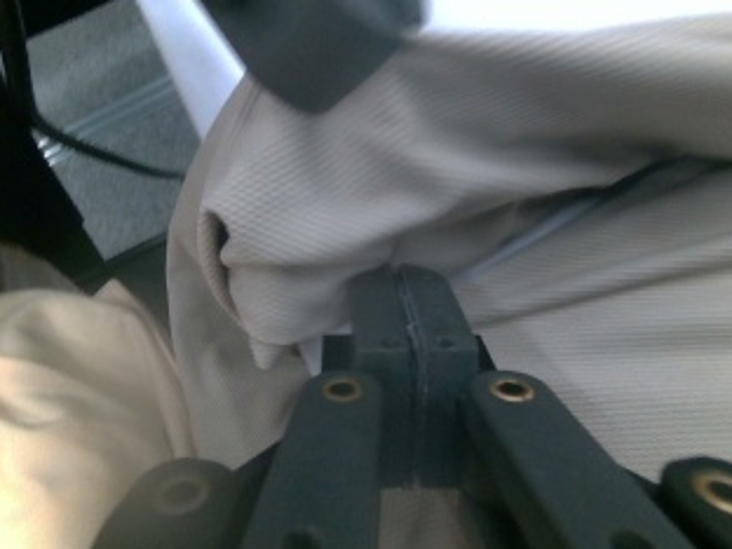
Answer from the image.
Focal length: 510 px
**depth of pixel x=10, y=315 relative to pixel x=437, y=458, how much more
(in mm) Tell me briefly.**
Approximately 150 millimeters.

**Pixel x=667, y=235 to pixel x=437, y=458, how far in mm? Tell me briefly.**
68 millimeters

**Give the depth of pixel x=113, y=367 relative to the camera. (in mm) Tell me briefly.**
About 210 millimeters from the camera.

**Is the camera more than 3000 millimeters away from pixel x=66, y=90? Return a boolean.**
false

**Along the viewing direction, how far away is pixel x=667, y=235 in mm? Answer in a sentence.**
It's 107 millimeters away.

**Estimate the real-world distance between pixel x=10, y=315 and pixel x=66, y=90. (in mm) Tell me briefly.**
Around 1333 millimeters, point to point.

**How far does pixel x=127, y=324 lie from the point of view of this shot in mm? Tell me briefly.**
Around 229 millimeters.

